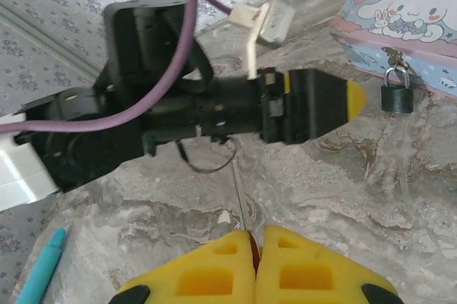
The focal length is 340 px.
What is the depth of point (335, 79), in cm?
27.9
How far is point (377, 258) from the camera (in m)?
0.307
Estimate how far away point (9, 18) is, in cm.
80.5
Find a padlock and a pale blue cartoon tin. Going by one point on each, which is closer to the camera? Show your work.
Padlock: at (396, 96), depth ≈ 35.5 cm
Pale blue cartoon tin: at (439, 11), depth ≈ 31.4 cm
Depths: 31.4 < 35.5
Answer: pale blue cartoon tin
